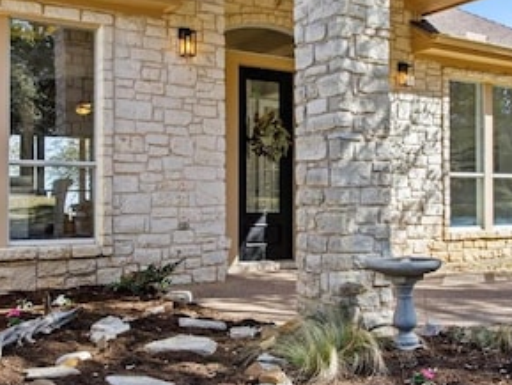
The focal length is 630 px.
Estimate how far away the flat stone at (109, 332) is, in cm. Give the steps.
Opposite edges: (89, 339), (126, 319)
Physical size ≈ 27.0 cm
Size in the image = √((126 − 89)² + (339 − 319)²) = 42 px
Depth = focal length × physical size ÷ size in the image = 630 × 27.0 ÷ 42 = 405.0 cm
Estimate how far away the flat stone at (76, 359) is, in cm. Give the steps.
Opposite edges: (55, 364), (93, 354)
Physical size ≈ 21.3 cm
Size in the image = √((93 − 55)² + (364 − 354)²) = 39 px
Depth = focal length × physical size ÷ size in the image = 630 × 21.3 ÷ 39 = 344.1 cm
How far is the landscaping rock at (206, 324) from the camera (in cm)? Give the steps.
Opposite edges: (177, 322), (228, 327)
Physical size ≈ 35.5 cm
Size in the image = √((228 − 177)² + (327 − 322)²) = 51 px
Depth = focal length × physical size ÷ size in the image = 630 × 35.5 ÷ 51 = 438.5 cm
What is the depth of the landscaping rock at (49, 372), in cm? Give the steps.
Opposite edges: (24, 374), (80, 371)
Physical size ≈ 28.5 cm
Size in the image = √((80 − 24)² + (374 − 371)²) = 56 px
Depth = focal length × physical size ÷ size in the image = 630 × 28.5 ÷ 56 = 320.6 cm
